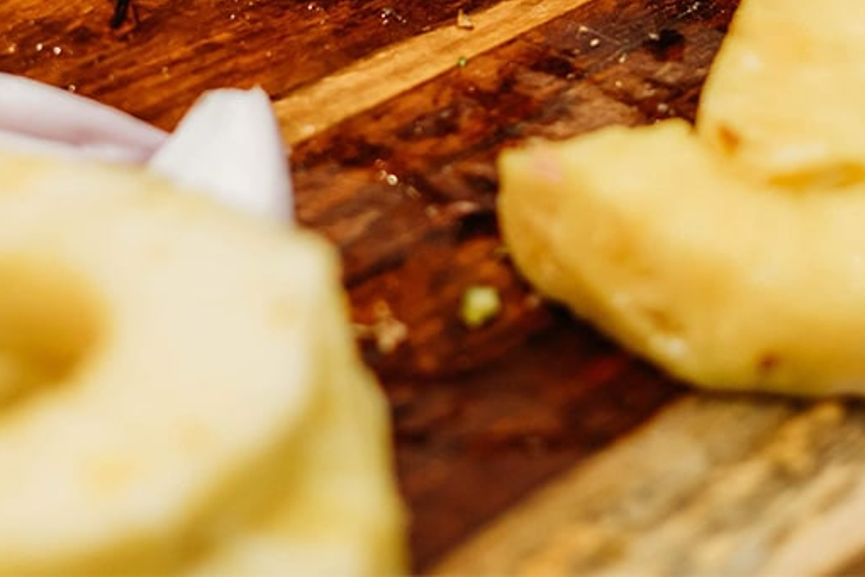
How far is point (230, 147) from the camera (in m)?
0.474
